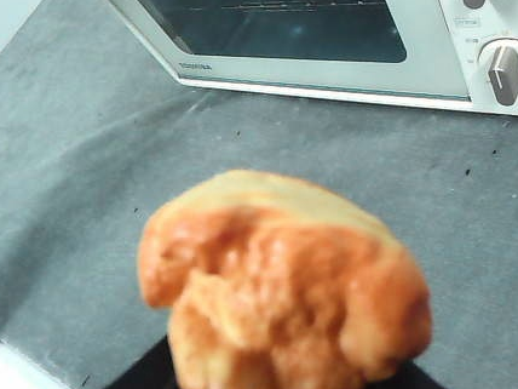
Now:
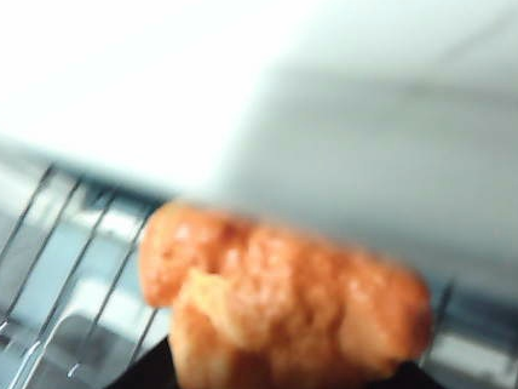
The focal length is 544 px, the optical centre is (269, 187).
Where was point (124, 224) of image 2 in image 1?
[214, 60]
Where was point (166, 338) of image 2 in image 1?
on the gripper
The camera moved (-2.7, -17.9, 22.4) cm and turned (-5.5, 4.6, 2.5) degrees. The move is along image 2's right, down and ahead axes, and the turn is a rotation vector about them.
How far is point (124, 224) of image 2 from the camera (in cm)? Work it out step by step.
Same point in image 1: (214, 60)
Lens distortion: small
Corrected for the turn = (214, 60) rotated by (5.5, -4.6, -2.5) degrees = (160, 5)
Disparity in y = 5 − 224 = -219 px
Pixels from centre = 5 − 187 = -182 px
Depth = (focal length × move down − pixels from centre × move ahead) / disparity = (544 × (-17.9) − (-182) × 22.4) / (-219) = (-9737.6 − (-4076.8)) / (-219) = -5660.8 / (-219) = 25.8 cm
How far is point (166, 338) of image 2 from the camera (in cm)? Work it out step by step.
Same point in image 1: it moves with the camera, so can't triangulate
Depth ≈ 10.3 cm
